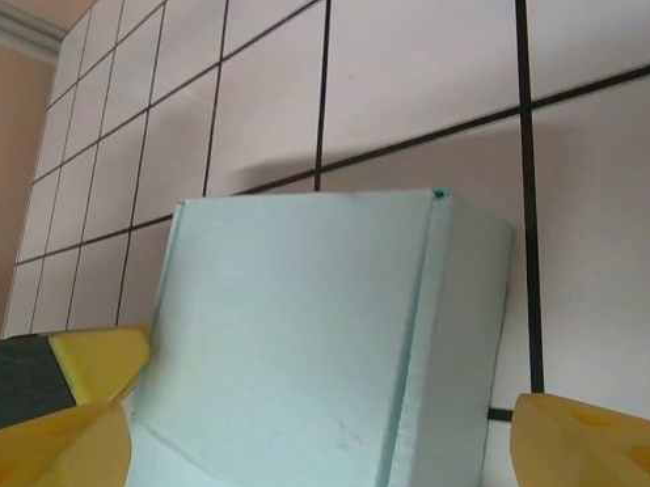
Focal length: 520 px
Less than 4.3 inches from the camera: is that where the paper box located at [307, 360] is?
no
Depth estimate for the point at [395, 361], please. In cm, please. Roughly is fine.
14
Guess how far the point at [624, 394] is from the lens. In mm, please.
140
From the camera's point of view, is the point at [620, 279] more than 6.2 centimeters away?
yes
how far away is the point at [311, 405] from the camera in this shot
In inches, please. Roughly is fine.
6
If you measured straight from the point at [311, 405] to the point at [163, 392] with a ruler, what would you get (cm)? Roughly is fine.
9
